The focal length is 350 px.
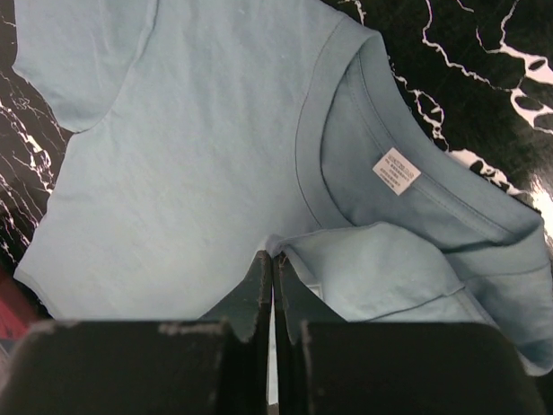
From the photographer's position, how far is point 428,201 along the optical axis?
237 millimetres

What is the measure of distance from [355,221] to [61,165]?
376mm

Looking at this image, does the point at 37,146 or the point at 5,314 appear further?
the point at 5,314

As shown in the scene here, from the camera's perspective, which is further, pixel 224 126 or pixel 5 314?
pixel 5 314

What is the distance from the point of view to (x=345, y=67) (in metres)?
0.231

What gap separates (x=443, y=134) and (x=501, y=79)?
0.135ft

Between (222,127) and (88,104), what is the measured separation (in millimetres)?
175

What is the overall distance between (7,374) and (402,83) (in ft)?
0.778

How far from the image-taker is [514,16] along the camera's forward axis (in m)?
0.185

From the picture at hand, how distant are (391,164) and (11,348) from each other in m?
0.869

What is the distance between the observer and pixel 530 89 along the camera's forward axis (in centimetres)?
19.2

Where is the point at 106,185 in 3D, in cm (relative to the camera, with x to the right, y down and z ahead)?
(-19.8, -2.6, 40.7)

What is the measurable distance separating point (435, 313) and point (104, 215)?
37.9cm

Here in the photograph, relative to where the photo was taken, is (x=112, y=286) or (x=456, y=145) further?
(x=112, y=286)

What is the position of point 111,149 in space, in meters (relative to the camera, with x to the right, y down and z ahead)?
(-0.179, -0.063, 0.380)

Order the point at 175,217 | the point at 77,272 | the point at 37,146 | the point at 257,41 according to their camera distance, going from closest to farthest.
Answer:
1. the point at 257,41
2. the point at 175,217
3. the point at 37,146
4. the point at 77,272

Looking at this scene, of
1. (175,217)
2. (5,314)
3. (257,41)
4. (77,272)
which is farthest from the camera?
(5,314)

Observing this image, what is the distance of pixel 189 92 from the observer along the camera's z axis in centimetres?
30.3

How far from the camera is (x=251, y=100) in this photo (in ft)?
0.908

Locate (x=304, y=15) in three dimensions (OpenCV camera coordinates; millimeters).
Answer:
(19, -128, 235)

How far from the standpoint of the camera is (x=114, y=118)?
36.0 cm

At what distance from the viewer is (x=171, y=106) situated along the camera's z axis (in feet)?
1.046

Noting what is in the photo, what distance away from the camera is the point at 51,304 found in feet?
1.994
